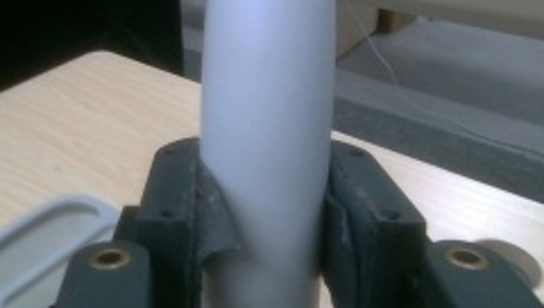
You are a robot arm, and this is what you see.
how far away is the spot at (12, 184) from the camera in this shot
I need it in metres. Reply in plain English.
The spot at (12, 184) is at a depth of 0.426 metres.
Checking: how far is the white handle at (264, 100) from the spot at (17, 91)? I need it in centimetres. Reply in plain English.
The actual distance between the white handle at (264, 100) and the spot at (17, 91) is close to 57.3 centimetres.
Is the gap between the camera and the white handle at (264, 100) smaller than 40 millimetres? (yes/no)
no
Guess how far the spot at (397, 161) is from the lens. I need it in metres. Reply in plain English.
Looking through the camera, the spot at (397, 161) is about 0.461 metres away.
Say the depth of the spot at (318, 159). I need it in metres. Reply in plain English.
The estimated depth of the spot at (318, 159) from the camera is 0.088 metres.
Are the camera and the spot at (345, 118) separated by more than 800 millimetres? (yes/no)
yes
